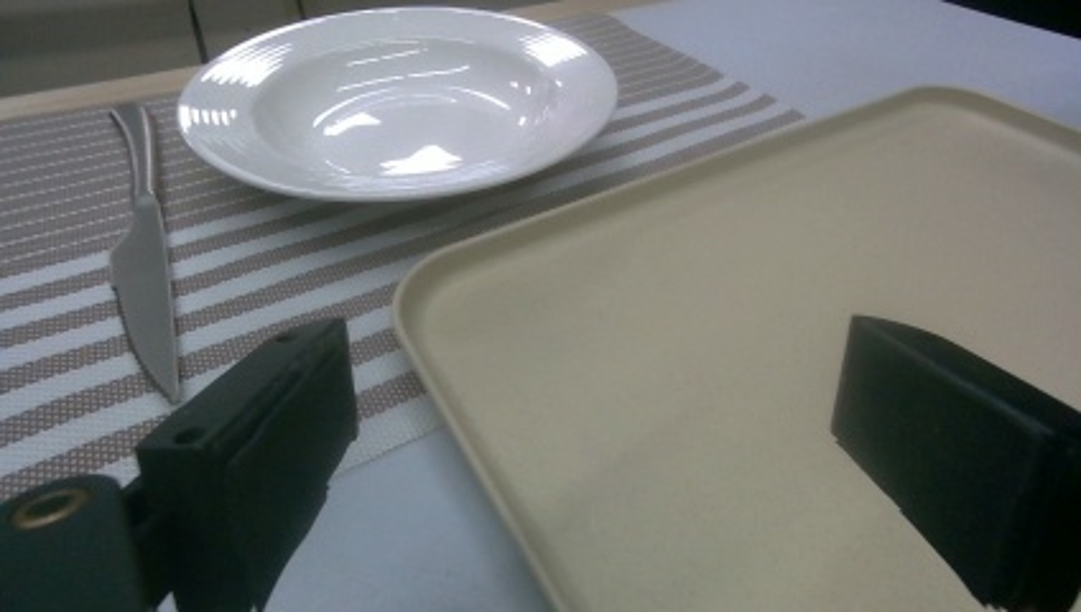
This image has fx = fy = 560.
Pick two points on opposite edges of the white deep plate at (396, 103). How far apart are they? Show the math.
Actual size: about 20.4 cm
Edge pixels: (179, 104), (615, 104)
Size in the image = 615 - 179 = 436 px
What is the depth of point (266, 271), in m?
0.226
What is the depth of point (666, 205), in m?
0.260
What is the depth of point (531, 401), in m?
0.185
